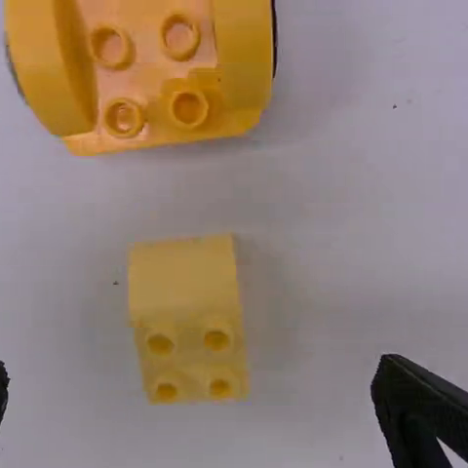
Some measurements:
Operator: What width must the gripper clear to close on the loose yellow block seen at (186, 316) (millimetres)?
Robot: Best guess: 32 mm.
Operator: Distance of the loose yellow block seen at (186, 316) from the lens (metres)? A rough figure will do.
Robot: Estimated at 0.11 m.
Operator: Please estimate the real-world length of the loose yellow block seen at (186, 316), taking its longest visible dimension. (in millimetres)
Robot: 50 mm, roughly.
